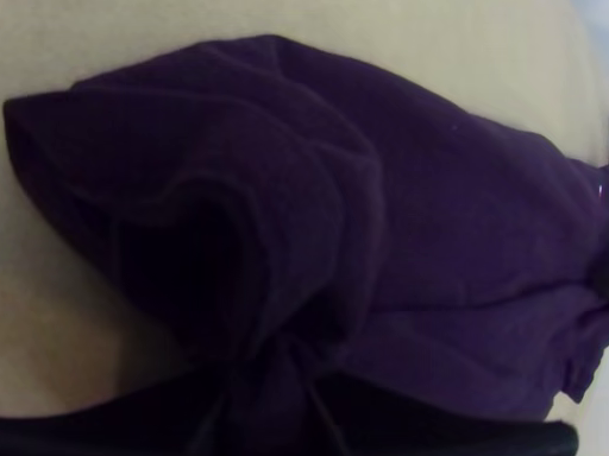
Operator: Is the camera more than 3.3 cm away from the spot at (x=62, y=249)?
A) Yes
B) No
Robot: A
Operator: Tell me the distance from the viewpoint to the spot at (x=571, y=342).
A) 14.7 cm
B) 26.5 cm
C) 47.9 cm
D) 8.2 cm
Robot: B
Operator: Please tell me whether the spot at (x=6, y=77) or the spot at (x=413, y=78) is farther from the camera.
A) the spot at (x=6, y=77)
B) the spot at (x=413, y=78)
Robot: B
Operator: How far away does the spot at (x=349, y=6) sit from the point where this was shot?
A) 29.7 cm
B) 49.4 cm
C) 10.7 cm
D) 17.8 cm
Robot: C
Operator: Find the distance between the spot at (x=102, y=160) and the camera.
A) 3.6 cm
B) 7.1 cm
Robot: B
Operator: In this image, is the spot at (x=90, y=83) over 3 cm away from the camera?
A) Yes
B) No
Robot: A
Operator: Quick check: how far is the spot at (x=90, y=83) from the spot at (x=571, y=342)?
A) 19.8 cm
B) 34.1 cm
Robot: B
